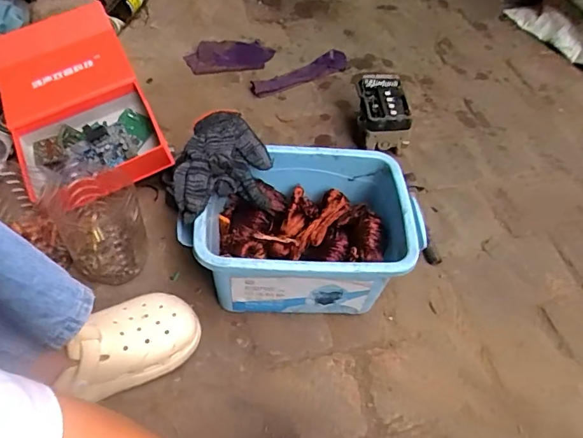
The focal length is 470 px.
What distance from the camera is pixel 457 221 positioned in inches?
30.15

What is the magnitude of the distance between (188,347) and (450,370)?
344 mm

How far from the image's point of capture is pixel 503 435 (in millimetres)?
580

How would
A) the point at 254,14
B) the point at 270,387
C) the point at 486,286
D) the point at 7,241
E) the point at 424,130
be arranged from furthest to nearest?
the point at 254,14
the point at 424,130
the point at 486,286
the point at 270,387
the point at 7,241

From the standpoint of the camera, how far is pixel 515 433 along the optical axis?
22.90 inches

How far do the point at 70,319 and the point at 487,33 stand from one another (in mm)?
1005

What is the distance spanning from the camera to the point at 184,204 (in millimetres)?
561

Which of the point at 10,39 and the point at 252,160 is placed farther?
the point at 10,39

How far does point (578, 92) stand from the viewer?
3.122 feet

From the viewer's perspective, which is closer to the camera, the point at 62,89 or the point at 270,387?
the point at 270,387

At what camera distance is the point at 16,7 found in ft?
3.119

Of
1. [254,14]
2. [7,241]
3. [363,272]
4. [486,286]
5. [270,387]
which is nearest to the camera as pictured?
[7,241]

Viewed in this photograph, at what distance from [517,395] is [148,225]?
1.859ft

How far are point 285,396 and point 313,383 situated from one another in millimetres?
40

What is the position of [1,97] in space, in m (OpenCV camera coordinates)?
(-0.486, -0.203, 0.786)

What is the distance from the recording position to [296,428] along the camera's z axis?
1.867 feet

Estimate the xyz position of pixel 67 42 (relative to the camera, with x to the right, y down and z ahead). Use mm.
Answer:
(-386, -304, 808)

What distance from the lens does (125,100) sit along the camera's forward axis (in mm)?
777

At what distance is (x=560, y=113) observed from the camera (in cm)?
91.9

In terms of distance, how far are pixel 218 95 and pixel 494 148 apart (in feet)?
1.762

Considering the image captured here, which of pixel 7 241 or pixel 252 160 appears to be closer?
pixel 7 241

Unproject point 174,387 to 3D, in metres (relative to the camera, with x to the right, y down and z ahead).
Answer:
(-0.147, 0.211, 0.589)

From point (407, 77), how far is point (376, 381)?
627mm
